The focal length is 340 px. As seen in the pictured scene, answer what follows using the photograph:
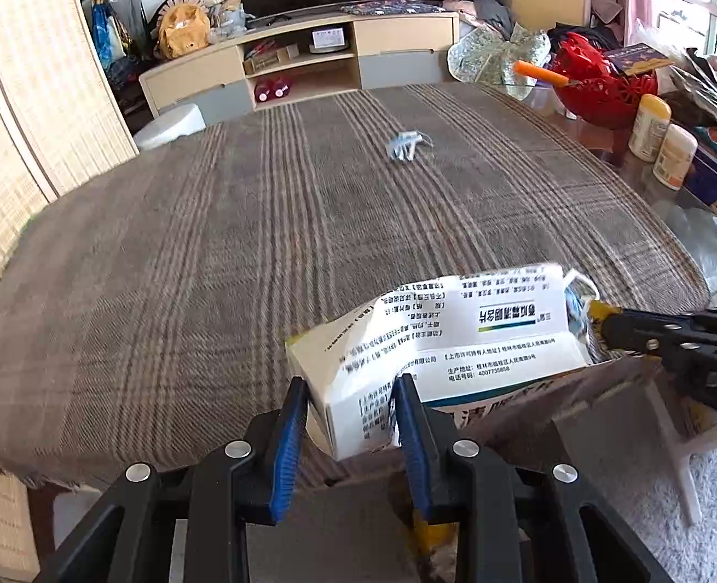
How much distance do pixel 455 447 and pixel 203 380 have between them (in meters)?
0.18

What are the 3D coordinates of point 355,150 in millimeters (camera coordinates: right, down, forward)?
(-3, -163, 365)

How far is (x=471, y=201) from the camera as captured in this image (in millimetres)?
286

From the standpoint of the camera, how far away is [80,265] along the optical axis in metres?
0.31

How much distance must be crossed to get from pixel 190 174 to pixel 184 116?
103.3 cm

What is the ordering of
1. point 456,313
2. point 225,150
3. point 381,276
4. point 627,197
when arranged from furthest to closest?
1. point 225,150
2. point 627,197
3. point 381,276
4. point 456,313

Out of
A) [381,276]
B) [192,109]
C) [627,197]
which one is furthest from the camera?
[192,109]

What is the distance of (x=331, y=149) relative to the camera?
0.37 m

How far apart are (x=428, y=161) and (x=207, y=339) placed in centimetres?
27.6

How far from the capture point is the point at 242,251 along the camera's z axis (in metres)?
0.28

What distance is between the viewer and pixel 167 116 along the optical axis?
45.42 inches

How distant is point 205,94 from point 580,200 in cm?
155.4

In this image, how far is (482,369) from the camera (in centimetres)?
13.1

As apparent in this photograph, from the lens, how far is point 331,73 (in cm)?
152.8

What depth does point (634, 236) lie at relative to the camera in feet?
0.80

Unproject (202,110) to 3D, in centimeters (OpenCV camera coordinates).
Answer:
(-72.2, -85.3, 129.1)

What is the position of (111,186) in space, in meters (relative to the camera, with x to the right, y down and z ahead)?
(-0.412, -0.180, 0.434)

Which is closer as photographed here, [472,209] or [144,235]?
[472,209]

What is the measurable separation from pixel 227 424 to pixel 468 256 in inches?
8.03

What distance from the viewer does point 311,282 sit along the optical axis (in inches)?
9.64

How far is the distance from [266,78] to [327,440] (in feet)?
5.75

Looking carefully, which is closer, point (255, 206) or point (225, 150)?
point (255, 206)

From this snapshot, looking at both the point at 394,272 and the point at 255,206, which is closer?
the point at 394,272
